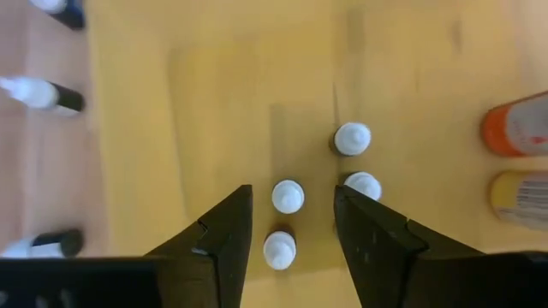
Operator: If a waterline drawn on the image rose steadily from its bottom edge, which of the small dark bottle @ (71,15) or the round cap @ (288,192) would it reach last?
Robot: The small dark bottle.
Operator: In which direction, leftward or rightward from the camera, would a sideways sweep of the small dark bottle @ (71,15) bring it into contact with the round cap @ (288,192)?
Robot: Rightward.
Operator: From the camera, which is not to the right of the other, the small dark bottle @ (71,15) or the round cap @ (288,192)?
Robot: The small dark bottle.
